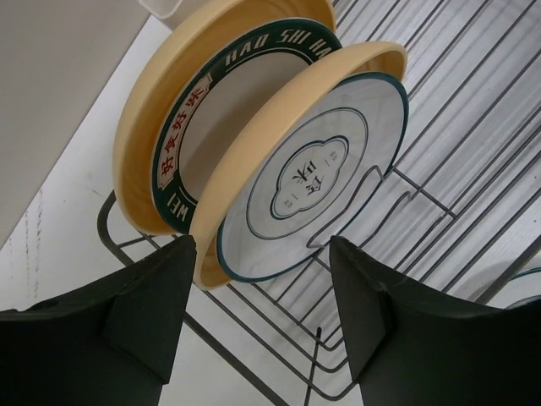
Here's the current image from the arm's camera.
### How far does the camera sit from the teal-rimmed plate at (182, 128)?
19.2 centimeters.

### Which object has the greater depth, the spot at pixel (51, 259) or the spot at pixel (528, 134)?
The spot at pixel (51, 259).

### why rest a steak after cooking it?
Resting lets the juices redistribute so less runs out when you cut it.

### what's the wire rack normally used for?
holding and drying dishes

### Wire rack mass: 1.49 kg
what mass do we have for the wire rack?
The wire rack's mass is 1.49 kg.

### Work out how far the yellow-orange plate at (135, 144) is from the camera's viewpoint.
17.4 centimeters.

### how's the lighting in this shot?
dim, a bit underexposed

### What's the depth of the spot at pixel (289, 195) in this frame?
24.4 centimeters.

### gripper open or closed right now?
open

